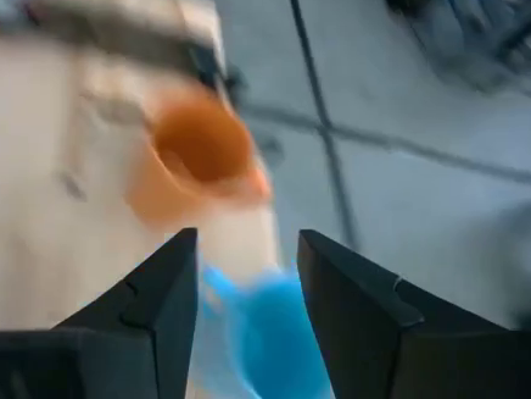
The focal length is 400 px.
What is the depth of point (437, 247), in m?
2.13
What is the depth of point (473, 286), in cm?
213.0
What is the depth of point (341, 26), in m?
2.63
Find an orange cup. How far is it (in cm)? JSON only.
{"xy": [200, 173], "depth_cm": 34.0}
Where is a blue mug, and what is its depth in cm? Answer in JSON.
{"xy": [275, 339], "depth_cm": 28.5}
